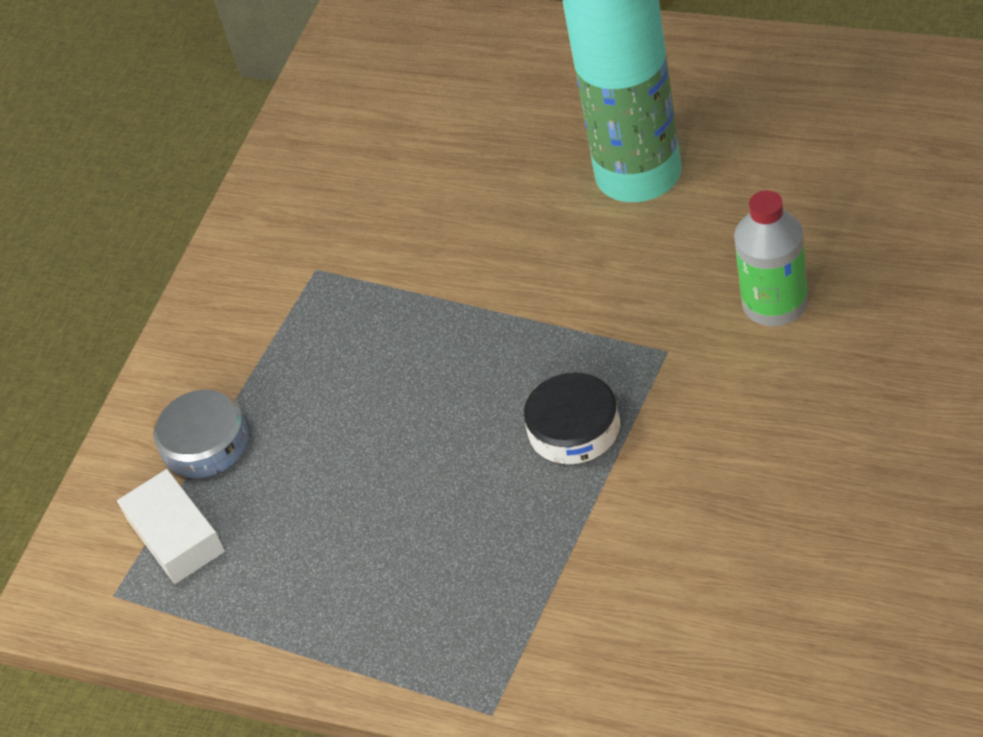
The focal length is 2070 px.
1. Checking: how far is the bottle @ 771,262 from my camera right now?
1.87 m.
2. Checking: how far is the box @ 171,526 from my camera right now?
1.86 m.
3. Checking: how far is the can @ 571,418 from my camera right now?
1.86 m.
4. Checking: how far is the spot at pixel 534,244 from my camera right now?
2.05 m.
5. Checking: how far is the spot at pixel 402,299 from my camera right now?
2.04 m.
6. Checking: how far is the spot at pixel 905,648 from my camera right now?
1.70 m.
7. Estimate the camera's range to the spot at pixel 640,10.
1.89 m.
8. Is the spot at pixel 192,585 at a shallower depth than the spot at pixel 552,24? Answer yes or no.
Yes.
